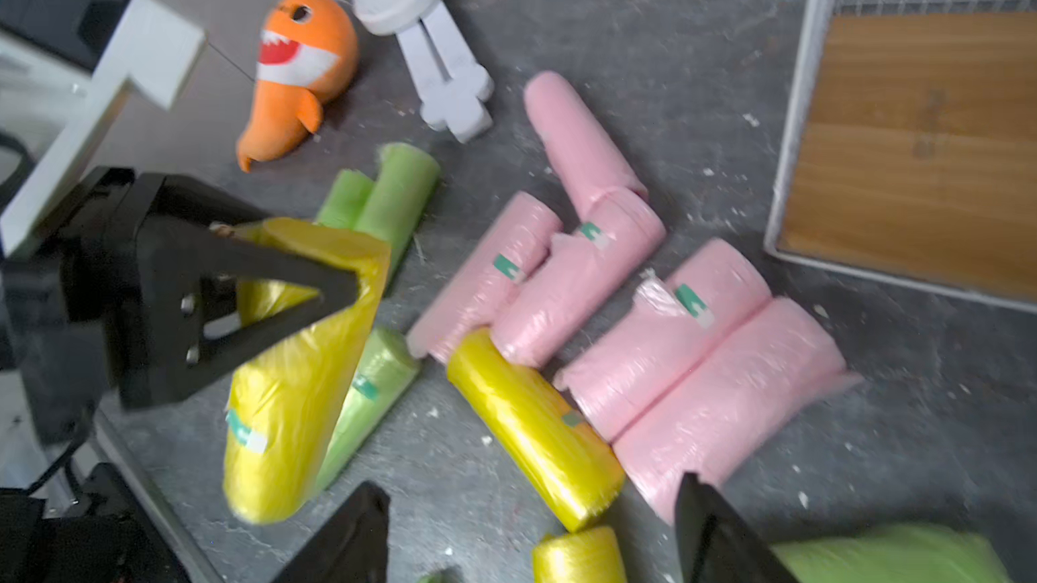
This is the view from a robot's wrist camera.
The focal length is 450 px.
Query: closer to camera: the yellow roll at (561, 454) or the green roll at (386, 367)?
Result: The yellow roll.
Query: Quick question, how long is the yellow roll at (561, 454)? A rough figure will do. Spell it out.
Result: Thirteen centimetres.
Query: Whats the length of the pink roll at (601, 253)
A rough figure will do. Spell it out.
Result: Fourteen centimetres.
